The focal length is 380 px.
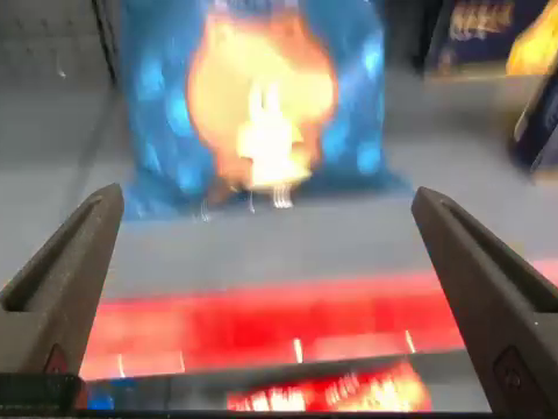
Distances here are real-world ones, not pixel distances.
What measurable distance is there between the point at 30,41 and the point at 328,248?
1.204ft

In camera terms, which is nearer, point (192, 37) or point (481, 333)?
point (481, 333)

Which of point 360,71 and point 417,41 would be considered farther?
point 417,41

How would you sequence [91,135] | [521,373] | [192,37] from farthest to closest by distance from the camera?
[91,135] > [192,37] > [521,373]

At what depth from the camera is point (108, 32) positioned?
0.369m

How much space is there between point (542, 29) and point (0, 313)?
495 mm

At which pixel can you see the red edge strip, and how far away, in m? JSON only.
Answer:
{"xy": [221, 326], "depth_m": 0.210}

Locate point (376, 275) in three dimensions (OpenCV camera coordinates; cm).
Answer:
(5.4, 3.7, 21.8)

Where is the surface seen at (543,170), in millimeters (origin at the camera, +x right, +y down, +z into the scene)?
(184, -27, 282)

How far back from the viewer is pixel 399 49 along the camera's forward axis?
16.68 inches

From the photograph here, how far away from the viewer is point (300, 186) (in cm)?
24.1

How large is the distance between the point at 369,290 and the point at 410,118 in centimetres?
19.6

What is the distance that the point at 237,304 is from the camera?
207 millimetres

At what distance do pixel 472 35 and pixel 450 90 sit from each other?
57 mm

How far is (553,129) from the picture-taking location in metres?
0.265

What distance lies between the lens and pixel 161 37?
8.09 inches

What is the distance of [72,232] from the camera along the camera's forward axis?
0.092 metres

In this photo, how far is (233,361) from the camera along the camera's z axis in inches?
8.61
